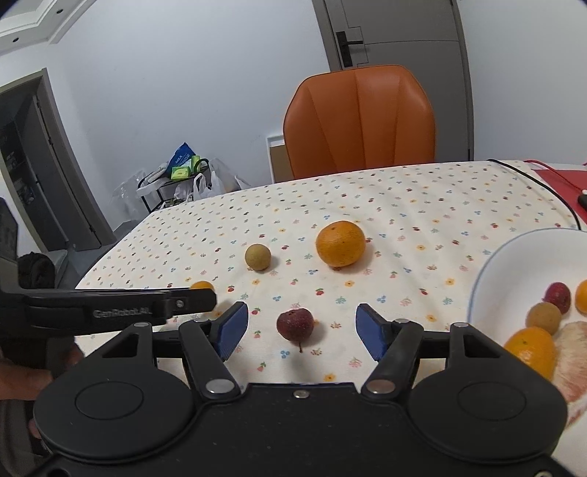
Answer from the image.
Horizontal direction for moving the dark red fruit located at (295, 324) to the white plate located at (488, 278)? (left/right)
Right.
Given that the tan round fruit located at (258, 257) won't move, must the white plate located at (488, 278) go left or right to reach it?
Left.
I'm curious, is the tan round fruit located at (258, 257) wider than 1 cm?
Yes.
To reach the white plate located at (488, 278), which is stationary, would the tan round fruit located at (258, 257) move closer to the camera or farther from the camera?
Closer.
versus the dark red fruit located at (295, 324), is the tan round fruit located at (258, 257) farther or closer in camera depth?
Farther.
